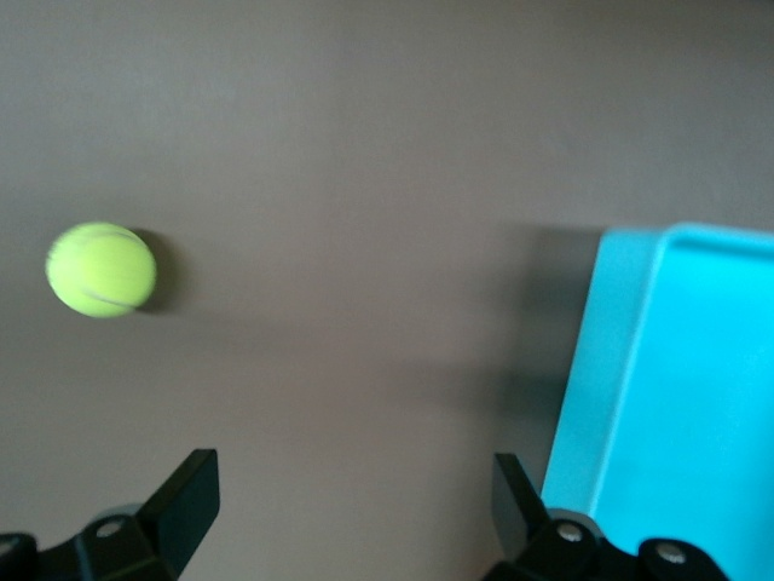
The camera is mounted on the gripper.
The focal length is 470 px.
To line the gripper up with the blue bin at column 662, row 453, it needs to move 25.3 cm right.
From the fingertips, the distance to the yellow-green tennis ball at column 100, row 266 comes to 25.9 cm.
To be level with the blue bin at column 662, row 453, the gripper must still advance 23.2 cm.
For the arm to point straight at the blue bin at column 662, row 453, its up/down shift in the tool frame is 11.0 cm down.
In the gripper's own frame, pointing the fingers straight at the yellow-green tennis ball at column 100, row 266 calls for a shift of 18.8 cm left and 5.9 cm up.
